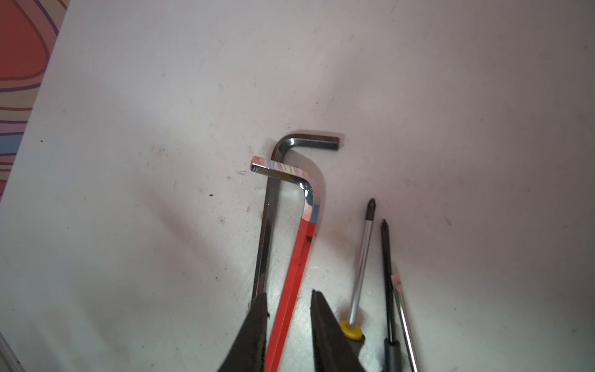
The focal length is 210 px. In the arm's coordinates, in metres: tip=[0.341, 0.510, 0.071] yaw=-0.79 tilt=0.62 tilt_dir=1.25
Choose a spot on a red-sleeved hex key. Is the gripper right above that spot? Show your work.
Red-sleeved hex key: at (297, 257)
Spot straight below the gripper: (306, 269)
Offset right in the picture ≈ -0.005 m
Offset up in the picture ≈ 0.008 m
Picture right, in the arm's axes = (cos(yaw), sin(yaw)) = (cos(-0.79), sin(-0.79)) = (0.704, -0.710)
Picture up, in the arm's axes = (-sin(yaw), cos(yaw)) = (0.710, 0.704)
Move = offset right · picture right + offset up · picture up = -0.005 · (0.704, -0.710) + 0.008 · (0.710, 0.704) = (0.002, 0.009) m
New position = tip + move = (0.341, 0.510) + (0.002, 0.009) = (0.343, 0.519) m
Distance to move = √(0.002² + 0.009²) = 0.009 m
Lined up (within 0.02 m)? 0.009 < 0.02, so yes
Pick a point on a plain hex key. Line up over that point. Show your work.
Plain hex key: at (266, 245)
Spot straight below the gripper: (306, 269)
Offset right in the picture ≈ -0.030 m
Offset up in the picture ≈ 0.014 m
Picture right, in the arm's axes = (cos(yaw), sin(yaw)) = (cos(-0.79), sin(-0.79)) = (0.704, -0.710)
Picture up, in the arm's axes = (-sin(yaw), cos(yaw)) = (0.710, 0.704)
Move = offset right · picture right + offset up · picture up = -0.030 · (0.704, -0.710) + 0.014 · (0.710, 0.704) = (-0.011, 0.031) m
New position = tip + move = (0.341, 0.510) + (-0.011, 0.031) = (0.330, 0.541) m
Distance to move = √((-0.011)² + 0.031²) = 0.033 m
Lined up before moving (within 0.02 m)? 0.033 ≥ 0.02, so no
